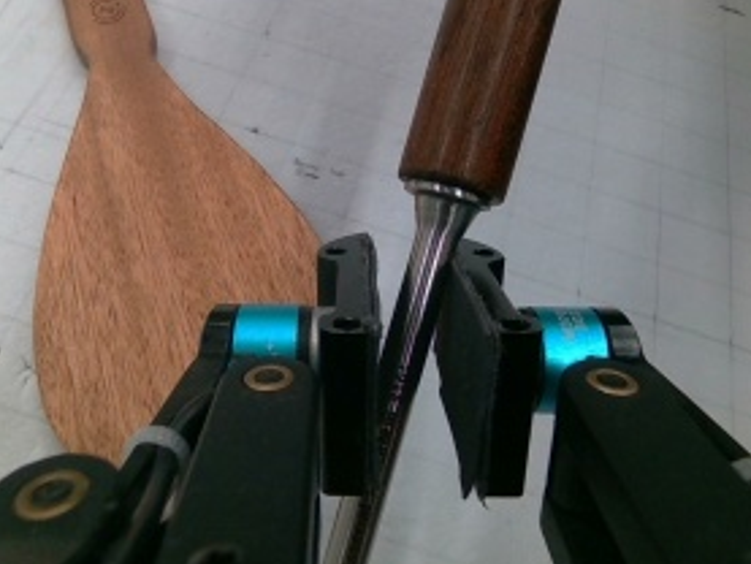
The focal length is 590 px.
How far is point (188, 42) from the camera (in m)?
0.196
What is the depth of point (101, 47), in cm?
17.9
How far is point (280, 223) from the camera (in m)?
0.160
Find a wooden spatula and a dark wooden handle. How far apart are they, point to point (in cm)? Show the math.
Wooden spatula: at (180, 237), depth ≈ 15.5 cm
Dark wooden handle: at (500, 12), depth ≈ 8.4 cm
Difference across the image ≈ 7.2 cm
Depth difference = 15.5 − 8.4 = 7.1 cm
Total distance = √(difference across the image² + depth difference²) = √(7.2² + 7.1²) = 10.1 cm
